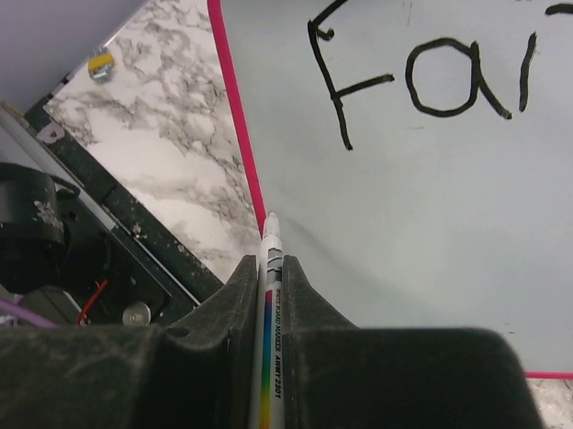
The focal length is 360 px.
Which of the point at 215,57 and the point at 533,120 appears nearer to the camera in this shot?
the point at 533,120

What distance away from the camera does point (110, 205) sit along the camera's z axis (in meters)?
0.422

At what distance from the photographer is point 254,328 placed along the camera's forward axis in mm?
111

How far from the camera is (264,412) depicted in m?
0.084

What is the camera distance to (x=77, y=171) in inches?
17.64

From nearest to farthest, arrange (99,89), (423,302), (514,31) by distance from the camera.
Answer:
(514,31)
(423,302)
(99,89)

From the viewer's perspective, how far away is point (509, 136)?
0.553ft

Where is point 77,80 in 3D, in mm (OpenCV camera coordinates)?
(-276, -178, 475)

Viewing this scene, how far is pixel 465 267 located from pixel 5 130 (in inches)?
22.31

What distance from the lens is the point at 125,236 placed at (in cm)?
38.6

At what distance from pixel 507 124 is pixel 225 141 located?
28.8 cm

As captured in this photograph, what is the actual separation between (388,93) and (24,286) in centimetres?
31.1

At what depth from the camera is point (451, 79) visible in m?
0.160

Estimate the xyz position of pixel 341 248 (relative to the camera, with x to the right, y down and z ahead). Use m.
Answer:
(0.033, 0.021, 0.216)

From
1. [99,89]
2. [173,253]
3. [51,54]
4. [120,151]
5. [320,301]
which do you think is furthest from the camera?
[51,54]

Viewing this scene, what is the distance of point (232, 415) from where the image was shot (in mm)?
73

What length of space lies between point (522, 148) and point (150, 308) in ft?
1.064

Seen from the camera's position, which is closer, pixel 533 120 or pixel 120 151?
pixel 533 120

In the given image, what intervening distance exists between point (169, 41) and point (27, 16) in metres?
0.176

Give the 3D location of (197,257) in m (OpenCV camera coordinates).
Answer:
(-0.088, 0.042, 0.358)

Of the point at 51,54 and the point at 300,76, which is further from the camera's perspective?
the point at 51,54

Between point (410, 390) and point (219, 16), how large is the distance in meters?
0.170

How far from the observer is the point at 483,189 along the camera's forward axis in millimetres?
184
